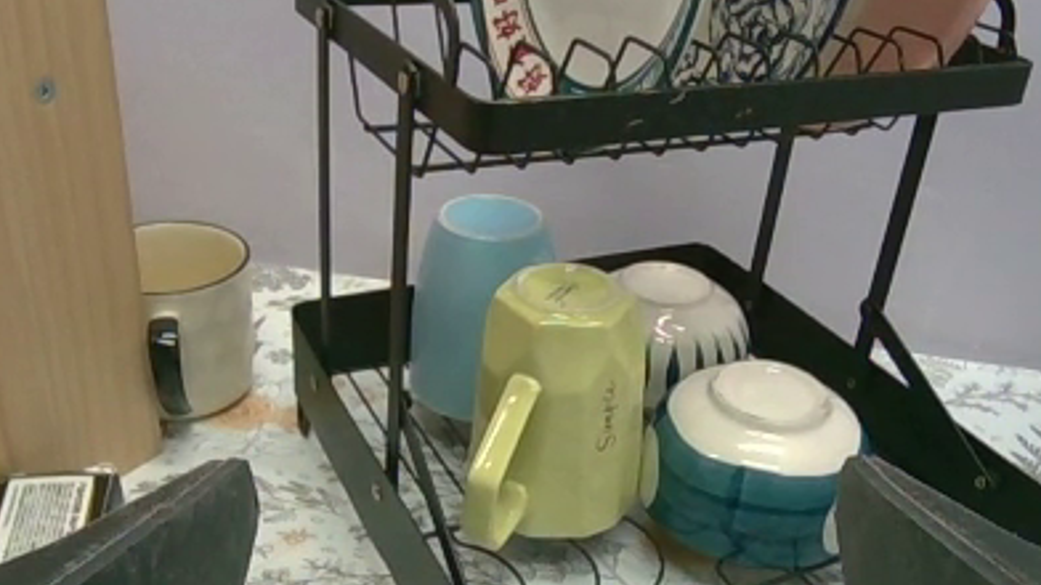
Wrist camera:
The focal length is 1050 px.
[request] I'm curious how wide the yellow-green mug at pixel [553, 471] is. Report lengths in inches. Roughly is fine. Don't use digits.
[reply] three inches
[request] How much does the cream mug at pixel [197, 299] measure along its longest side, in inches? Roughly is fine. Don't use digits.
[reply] four inches
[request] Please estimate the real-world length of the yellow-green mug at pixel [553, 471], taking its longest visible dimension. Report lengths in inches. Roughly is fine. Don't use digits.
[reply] five inches
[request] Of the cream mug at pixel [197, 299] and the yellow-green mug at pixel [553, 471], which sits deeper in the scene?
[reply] the cream mug
